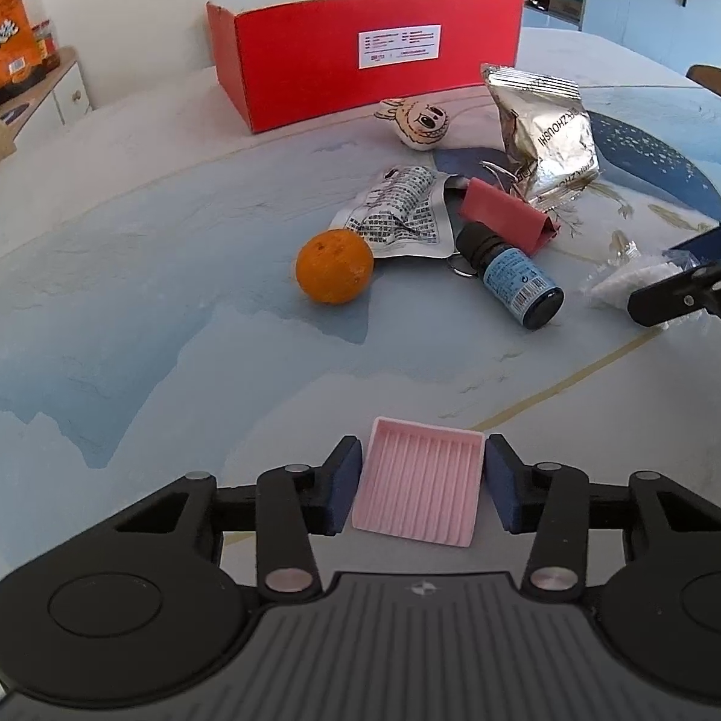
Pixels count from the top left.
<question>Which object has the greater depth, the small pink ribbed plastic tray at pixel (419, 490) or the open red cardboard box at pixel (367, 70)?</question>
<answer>open red cardboard box</answer>
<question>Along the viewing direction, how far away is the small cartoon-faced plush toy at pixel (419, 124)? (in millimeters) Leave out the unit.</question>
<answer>296</answer>
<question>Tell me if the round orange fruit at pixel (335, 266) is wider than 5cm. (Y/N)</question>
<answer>N</answer>
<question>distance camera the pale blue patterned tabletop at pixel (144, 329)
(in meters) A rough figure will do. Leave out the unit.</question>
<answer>0.21</answer>
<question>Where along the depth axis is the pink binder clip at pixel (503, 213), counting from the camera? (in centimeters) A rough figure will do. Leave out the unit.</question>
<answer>23</answer>
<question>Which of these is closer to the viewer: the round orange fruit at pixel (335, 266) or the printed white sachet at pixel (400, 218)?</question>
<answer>round orange fruit</answer>
